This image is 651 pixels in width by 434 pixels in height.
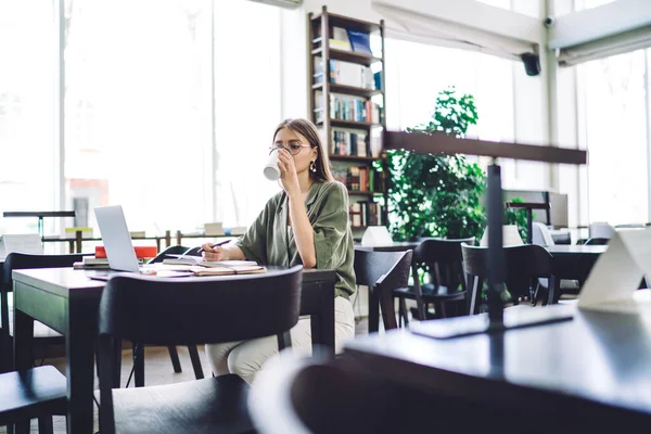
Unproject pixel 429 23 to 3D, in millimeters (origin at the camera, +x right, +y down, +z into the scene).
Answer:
(1202, -2246, 6625)

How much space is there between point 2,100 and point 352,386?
457 centimetres

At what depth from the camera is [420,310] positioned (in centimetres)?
368

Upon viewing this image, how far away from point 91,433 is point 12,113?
377 cm

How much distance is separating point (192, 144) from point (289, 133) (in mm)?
3157

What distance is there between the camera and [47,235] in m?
4.27

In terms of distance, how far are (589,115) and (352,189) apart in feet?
14.9

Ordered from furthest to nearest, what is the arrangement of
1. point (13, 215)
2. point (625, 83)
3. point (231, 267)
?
point (625, 83), point (13, 215), point (231, 267)

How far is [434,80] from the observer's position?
712cm

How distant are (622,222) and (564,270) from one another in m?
5.59

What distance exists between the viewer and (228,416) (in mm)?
1273

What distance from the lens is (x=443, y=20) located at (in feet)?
22.2

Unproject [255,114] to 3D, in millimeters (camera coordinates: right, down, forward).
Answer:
(-681, -998, 5559)

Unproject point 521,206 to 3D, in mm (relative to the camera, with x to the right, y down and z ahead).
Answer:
(1371, -72, 3998)

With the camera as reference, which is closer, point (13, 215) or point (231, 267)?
point (231, 267)

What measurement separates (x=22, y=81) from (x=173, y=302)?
3969 mm

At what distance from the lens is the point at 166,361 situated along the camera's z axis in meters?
3.83

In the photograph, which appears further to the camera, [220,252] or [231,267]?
[220,252]

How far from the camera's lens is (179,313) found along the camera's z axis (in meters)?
1.16

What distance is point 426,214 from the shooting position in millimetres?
5754

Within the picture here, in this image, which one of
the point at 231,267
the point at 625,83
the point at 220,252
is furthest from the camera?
the point at 625,83

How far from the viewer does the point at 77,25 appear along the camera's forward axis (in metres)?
4.57

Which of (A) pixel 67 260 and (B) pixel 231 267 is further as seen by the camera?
(A) pixel 67 260
